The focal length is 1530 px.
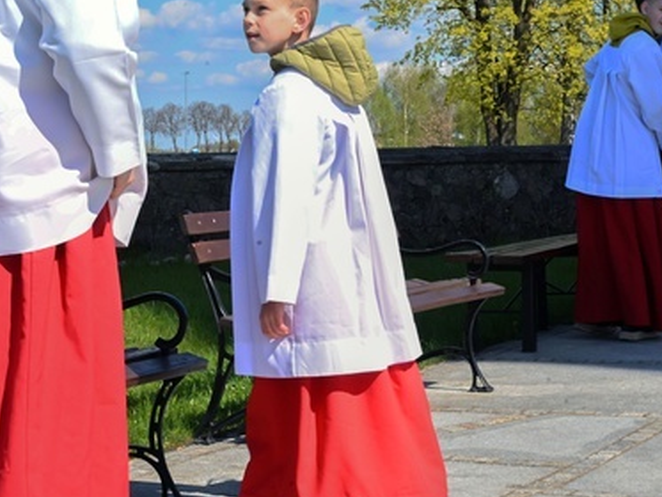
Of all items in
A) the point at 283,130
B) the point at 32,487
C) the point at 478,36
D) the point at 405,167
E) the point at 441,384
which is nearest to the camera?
the point at 32,487

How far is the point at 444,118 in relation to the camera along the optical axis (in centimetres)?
5822

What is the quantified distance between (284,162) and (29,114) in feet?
3.36

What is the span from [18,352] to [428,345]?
5423 millimetres

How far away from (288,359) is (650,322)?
4.98 m

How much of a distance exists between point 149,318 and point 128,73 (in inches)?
246

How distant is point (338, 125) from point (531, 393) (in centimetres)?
309

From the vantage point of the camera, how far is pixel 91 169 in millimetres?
3755

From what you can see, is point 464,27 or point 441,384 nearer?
point 441,384

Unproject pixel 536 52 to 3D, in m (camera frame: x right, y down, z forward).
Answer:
(4.63, -4.41, 34.47)

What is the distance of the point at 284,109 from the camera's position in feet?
15.0

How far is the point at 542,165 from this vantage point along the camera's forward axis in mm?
18268

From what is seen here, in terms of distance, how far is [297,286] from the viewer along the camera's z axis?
14.7 ft

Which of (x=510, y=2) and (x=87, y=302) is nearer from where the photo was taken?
(x=87, y=302)

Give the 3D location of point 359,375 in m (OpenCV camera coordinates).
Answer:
(0.08, 0.37, 4.55)

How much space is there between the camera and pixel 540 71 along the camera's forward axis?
34147 millimetres

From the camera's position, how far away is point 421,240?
17213mm

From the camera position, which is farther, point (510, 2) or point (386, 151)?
point (510, 2)

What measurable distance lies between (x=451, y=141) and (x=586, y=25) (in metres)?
24.0

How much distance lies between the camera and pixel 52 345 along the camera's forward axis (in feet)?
11.9

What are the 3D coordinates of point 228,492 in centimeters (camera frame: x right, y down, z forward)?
(-36, 86, 546)

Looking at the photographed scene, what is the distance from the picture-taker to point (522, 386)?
761 centimetres

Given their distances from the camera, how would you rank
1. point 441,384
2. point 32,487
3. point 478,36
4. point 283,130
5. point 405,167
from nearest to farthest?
point 32,487 < point 283,130 < point 441,384 < point 405,167 < point 478,36
